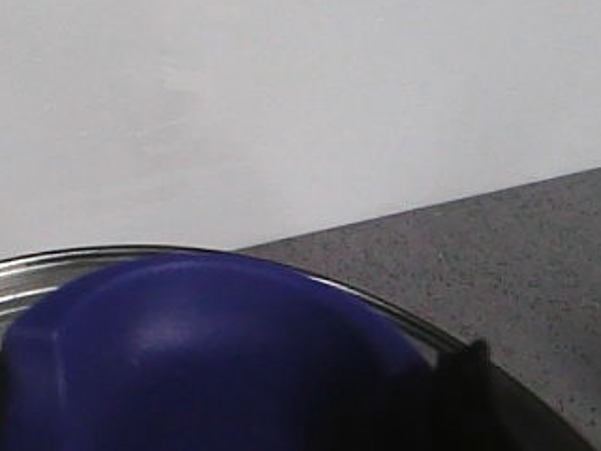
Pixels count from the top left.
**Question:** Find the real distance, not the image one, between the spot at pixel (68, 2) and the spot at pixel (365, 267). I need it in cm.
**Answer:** About 21cm.

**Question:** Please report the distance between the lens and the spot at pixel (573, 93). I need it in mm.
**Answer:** About 540mm.

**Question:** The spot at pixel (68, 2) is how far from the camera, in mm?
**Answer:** About 352mm.

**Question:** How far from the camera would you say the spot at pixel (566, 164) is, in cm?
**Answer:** About 58cm.

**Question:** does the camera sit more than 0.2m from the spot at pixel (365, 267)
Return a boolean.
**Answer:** True

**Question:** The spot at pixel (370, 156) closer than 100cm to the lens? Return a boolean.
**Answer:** True

